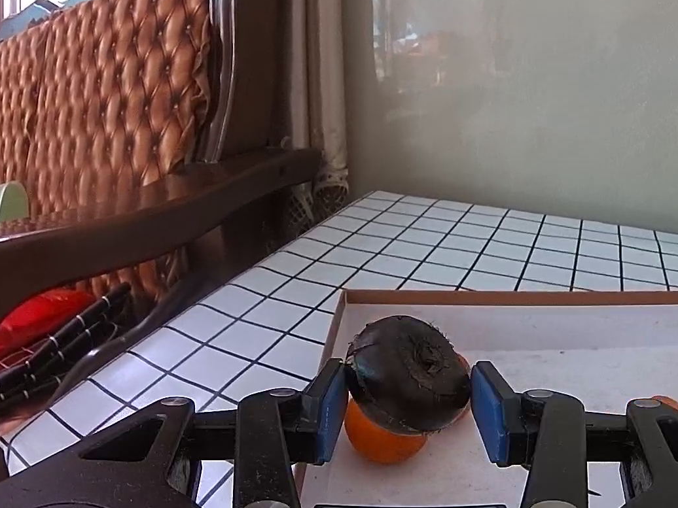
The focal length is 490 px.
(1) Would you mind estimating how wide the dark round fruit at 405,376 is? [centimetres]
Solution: 4.0 centimeters
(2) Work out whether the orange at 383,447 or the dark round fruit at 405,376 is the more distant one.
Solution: the orange
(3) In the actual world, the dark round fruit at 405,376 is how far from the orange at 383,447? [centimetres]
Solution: 10.1 centimeters
